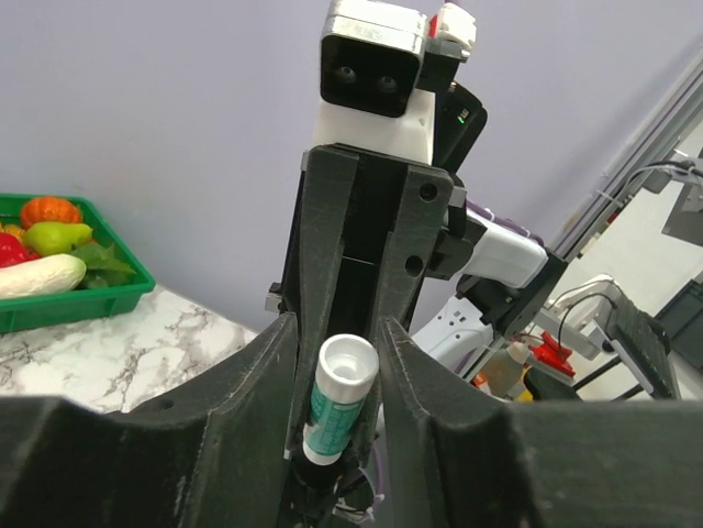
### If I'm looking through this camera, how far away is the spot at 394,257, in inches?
7.3

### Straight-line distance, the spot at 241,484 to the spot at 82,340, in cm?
62.5

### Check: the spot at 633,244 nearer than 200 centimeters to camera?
No

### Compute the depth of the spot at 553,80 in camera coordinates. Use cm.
64.6

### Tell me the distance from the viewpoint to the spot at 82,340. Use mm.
585

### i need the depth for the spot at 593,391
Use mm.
2245

